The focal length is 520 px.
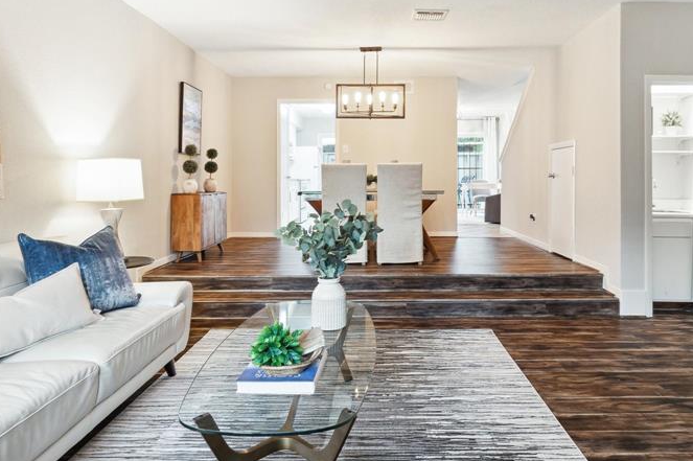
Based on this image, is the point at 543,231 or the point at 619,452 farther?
the point at 543,231

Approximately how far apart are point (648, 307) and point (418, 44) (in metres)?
3.57

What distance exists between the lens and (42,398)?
1988mm

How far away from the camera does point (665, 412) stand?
270 centimetres

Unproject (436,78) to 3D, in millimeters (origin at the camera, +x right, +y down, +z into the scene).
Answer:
(1377, -2317, 7713)

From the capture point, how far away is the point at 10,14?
3105mm

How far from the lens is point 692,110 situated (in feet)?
15.0

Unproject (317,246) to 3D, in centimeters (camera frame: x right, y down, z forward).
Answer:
(-14, 7, 266)

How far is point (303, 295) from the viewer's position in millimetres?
4866

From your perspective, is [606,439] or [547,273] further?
[547,273]

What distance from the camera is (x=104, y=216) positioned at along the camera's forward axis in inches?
157

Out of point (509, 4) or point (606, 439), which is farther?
point (509, 4)

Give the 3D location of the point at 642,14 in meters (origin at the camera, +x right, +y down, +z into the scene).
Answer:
(2.57, -1.88, 4.24)

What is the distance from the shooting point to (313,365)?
6.74ft

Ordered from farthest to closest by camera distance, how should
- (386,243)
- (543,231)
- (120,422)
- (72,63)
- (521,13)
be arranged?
(543,231)
(386,243)
(521,13)
(72,63)
(120,422)

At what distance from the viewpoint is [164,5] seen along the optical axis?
15.0 feet

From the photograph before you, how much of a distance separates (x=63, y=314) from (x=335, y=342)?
4.24 feet

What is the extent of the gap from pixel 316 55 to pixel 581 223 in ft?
12.1

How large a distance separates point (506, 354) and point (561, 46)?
396cm

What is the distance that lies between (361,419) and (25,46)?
2.96m

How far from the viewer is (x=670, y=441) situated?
94.6 inches

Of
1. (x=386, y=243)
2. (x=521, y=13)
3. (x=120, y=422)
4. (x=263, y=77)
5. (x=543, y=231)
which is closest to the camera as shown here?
(x=120, y=422)

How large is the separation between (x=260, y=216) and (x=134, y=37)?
3755mm
